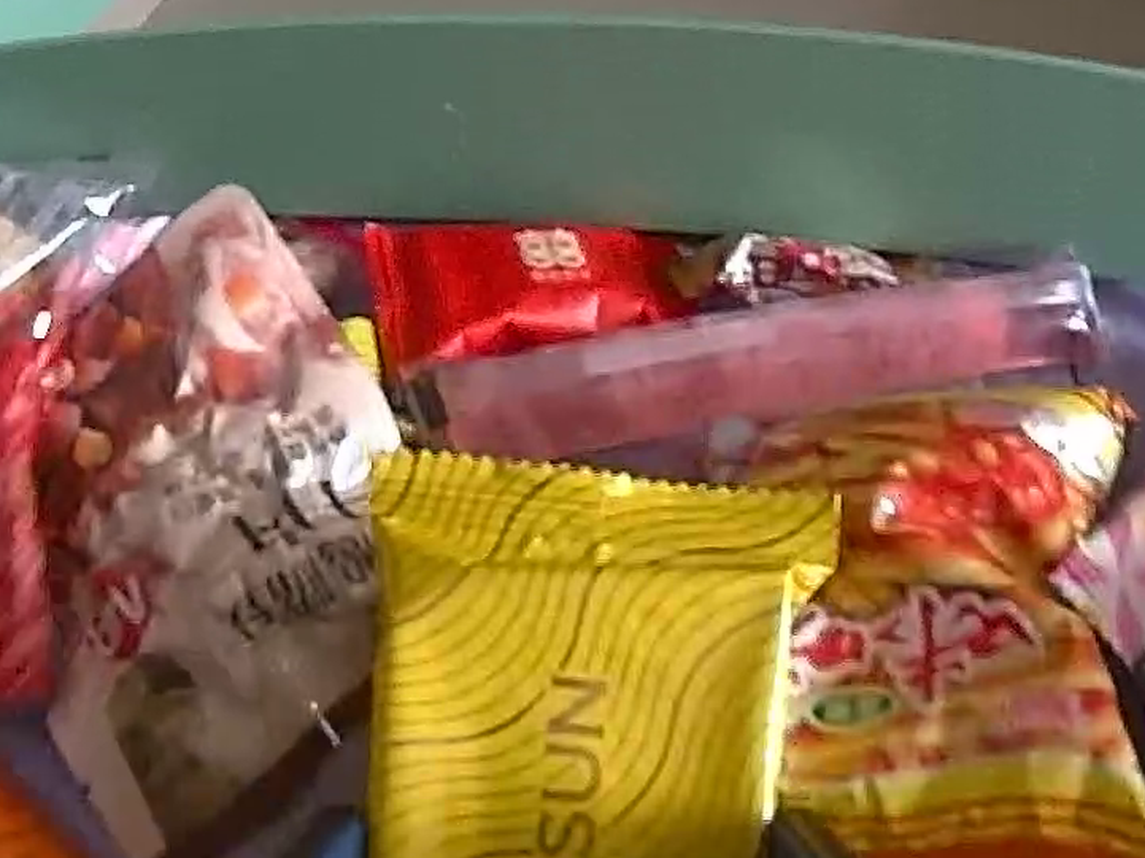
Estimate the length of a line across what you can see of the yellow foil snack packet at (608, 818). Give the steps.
Actual span ≈ 4.6 cm
Opposite edges: (369, 803), (761, 829)
Span in pixels = √((761 - 369)² + (829 - 803)²) = 393 px
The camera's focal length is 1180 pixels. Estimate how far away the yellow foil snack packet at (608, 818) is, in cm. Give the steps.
Distance from the camera = focal length · actual span / span in pixels = 1180 · 4.6 / 393 = 13.8 cm
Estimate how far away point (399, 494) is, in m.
0.153
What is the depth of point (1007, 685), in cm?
16.5
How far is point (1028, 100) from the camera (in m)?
0.217
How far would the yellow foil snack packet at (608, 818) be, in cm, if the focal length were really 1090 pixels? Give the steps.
Distance from the camera = focal length · actual span / span in pixels = 1090 · 4.6 / 393 = 12.8 cm
